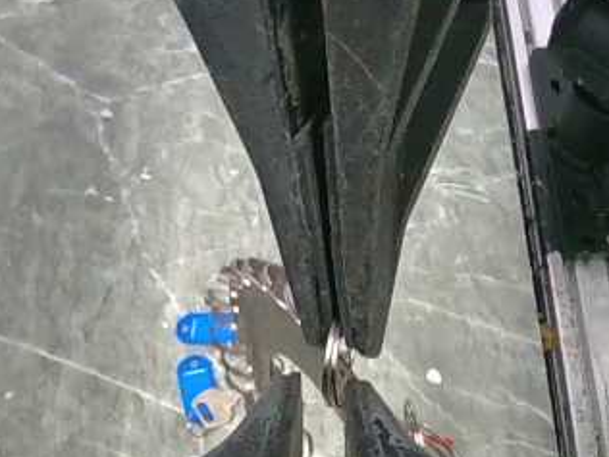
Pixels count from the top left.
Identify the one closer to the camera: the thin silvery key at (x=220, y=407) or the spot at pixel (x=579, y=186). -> thin silvery key at (x=220, y=407)
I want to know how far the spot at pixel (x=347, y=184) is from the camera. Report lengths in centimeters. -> 12.4
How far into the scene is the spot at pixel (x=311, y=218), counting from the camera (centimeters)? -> 13.0
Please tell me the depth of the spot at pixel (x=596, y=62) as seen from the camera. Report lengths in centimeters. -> 45.9
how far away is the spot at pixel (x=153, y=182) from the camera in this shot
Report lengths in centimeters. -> 57.8
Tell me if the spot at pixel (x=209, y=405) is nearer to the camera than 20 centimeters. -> No.
